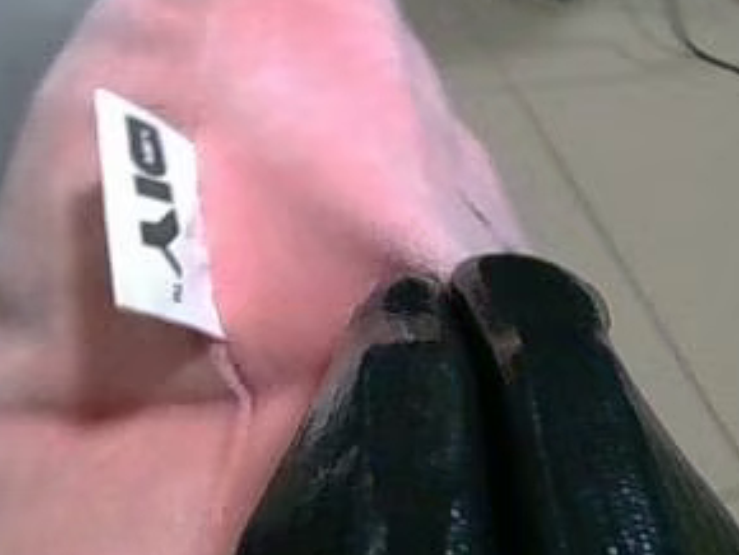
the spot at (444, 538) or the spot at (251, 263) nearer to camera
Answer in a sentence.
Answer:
Comparing the spot at (444, 538) with the spot at (251, 263), the nearer to the camera is the spot at (444, 538).
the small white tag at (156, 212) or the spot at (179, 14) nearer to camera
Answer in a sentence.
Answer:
Comparing the small white tag at (156, 212) with the spot at (179, 14), the nearer to the camera is the small white tag at (156, 212).
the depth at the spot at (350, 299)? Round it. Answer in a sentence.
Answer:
The distance from the camera to the spot at (350, 299) is 12cm.
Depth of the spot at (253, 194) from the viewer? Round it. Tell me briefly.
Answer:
The depth of the spot at (253, 194) is 13cm.
